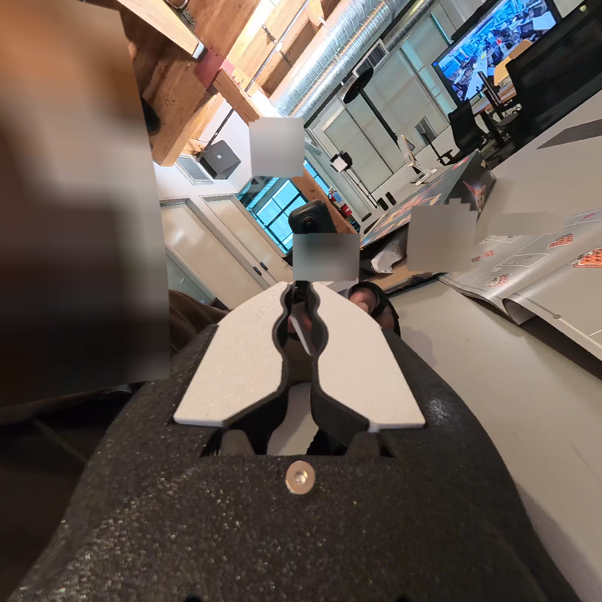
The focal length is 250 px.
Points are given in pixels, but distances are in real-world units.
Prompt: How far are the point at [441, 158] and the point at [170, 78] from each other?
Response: ~3.5 metres

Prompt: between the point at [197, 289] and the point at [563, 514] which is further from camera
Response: the point at [197, 289]

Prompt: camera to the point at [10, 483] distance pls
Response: ~0.2 metres

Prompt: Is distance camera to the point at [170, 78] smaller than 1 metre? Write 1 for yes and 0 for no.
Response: 0

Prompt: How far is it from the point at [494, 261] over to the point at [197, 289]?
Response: ~2.7 metres

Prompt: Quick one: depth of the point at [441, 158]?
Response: ~3.6 metres

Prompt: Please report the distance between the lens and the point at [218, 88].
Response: ~2.7 metres

